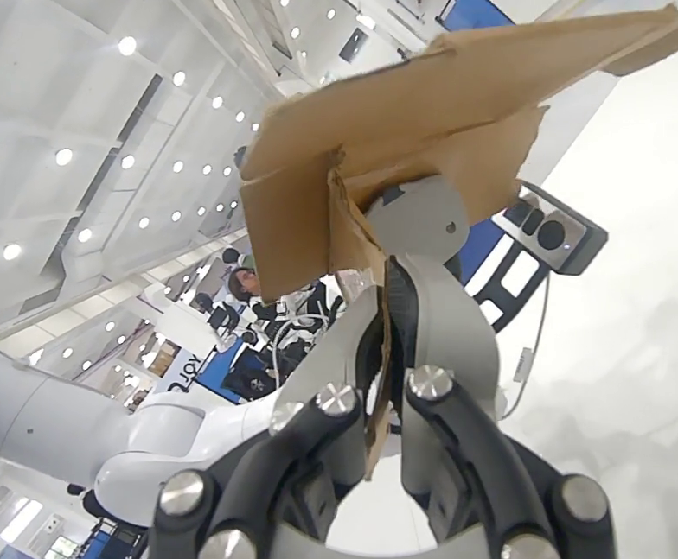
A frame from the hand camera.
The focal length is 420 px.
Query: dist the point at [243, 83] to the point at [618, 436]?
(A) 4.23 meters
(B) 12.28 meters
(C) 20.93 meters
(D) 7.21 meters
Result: (D)
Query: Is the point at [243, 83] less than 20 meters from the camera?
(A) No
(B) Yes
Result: (B)
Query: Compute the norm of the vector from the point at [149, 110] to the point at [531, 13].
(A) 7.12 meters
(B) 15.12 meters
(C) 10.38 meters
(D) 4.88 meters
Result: (D)
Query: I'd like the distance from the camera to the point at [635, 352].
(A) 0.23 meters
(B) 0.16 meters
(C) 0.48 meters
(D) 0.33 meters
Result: (D)
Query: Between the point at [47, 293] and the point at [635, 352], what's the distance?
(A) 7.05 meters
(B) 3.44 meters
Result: (A)
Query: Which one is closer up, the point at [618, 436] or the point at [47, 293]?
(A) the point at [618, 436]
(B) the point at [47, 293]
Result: (A)
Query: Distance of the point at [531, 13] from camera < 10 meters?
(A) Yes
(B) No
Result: (A)
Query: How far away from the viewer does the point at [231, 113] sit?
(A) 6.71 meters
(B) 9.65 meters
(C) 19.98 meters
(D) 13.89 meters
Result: (A)
